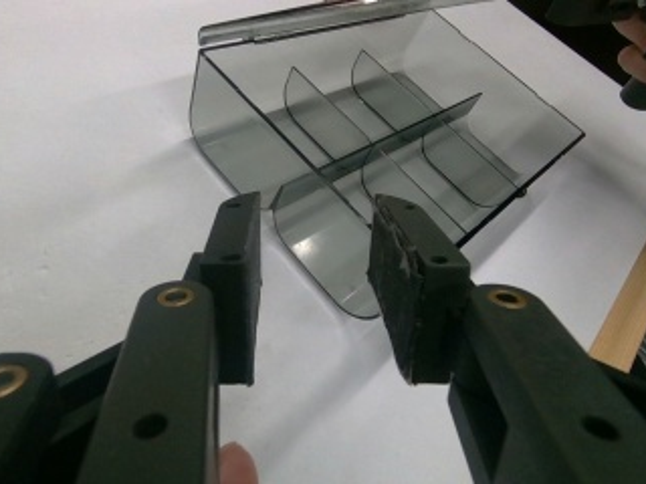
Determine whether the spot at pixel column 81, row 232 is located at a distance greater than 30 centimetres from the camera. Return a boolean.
False
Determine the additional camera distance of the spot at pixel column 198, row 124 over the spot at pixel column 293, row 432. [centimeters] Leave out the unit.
4.4
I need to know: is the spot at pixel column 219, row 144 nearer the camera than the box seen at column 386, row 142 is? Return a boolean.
True
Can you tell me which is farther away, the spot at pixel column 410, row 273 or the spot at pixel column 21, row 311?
spot at pixel column 21, row 311
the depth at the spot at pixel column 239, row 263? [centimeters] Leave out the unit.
8.1
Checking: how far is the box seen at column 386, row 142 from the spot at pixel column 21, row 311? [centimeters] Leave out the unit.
17.6
